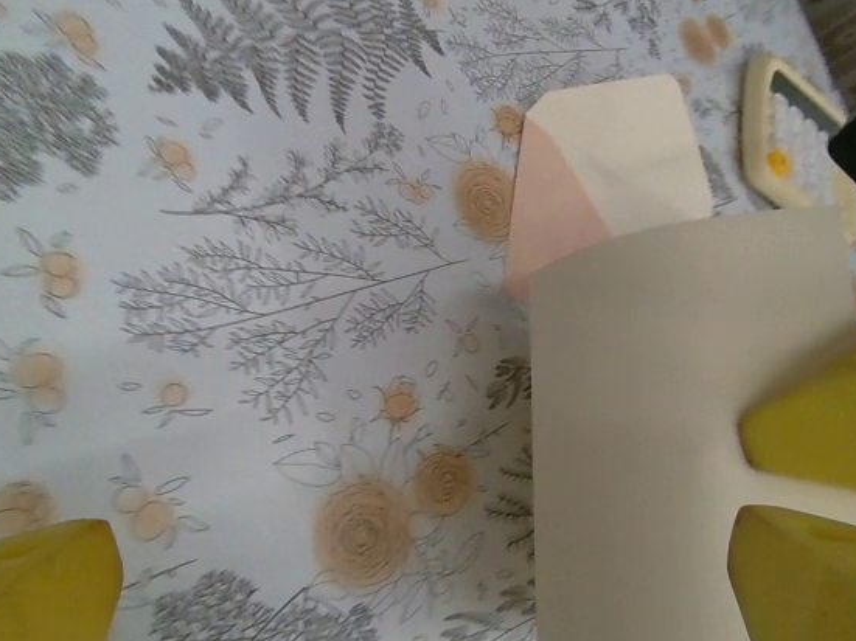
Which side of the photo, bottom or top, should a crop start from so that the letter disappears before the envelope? bottom
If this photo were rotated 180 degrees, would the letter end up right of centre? no
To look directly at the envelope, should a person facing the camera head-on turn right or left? left
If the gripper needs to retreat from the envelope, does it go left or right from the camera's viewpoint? left
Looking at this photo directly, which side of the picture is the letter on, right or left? right
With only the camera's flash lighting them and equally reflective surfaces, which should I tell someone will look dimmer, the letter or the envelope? the envelope
